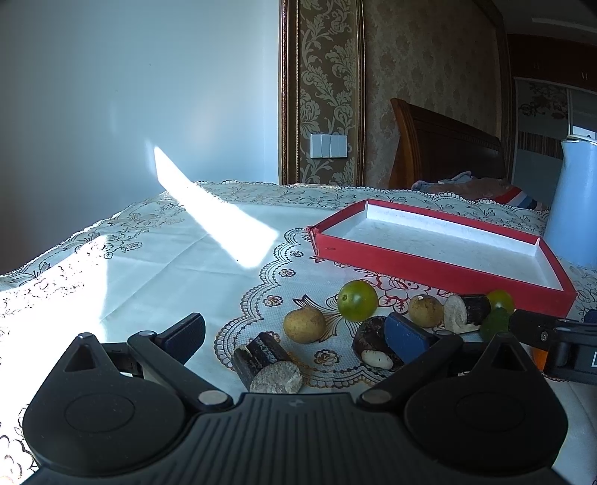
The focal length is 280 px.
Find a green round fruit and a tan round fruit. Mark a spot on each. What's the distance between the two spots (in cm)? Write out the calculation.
Green round fruit: at (500, 299), depth ≈ 19.2 cm
Tan round fruit: at (303, 324), depth ≈ 18.8 cm
Offset across the image ≈ 17.3 cm
Depth offset = 19.2 - 18.8 = 0.4 cm
Distance = √(offset across the image² + depth offset²) = √(17.3² + 0.4²) = 17.3 cm
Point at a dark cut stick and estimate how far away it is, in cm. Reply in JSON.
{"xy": [262, 364], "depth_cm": 14.0}
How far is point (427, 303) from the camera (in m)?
0.201
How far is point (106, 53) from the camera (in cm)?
54.6
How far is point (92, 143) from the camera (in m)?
0.634
